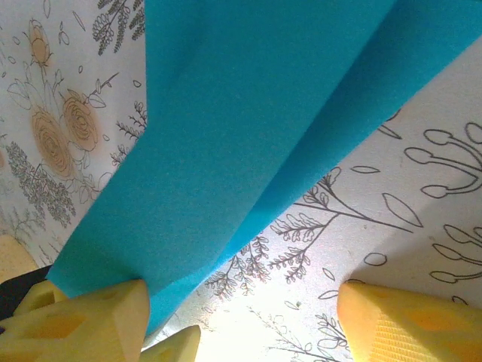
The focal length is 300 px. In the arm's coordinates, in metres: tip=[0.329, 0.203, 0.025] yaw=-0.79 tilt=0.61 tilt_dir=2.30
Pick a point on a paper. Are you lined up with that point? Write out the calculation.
Paper: pixel (248, 113)
Where the gripper would land if lowered straight down: (270, 266)
Gap right in the picture: about -0.001 m
Gap up in the picture: about 0.056 m
Picture right, in the arm's axes = (cos(yaw), sin(yaw)) = (cos(-0.79), sin(-0.79)) = (0.704, -0.710)
Picture up, in the arm's axes = (-sin(yaw), cos(yaw)) = (0.710, 0.704)
Move = gap right * picture right + gap up * picture up = -0.001 * (0.704, -0.710) + 0.056 * (0.710, 0.704) = (0.039, 0.040) m
Target = tip + move = (0.329, 0.203) + (0.039, 0.040) = (0.368, 0.243) m
Length of the move = sqrt(0.039^2 + 0.040^2) = 0.056 m
Lined up (within 0.02 m)? 0.056 >= 0.02, so no
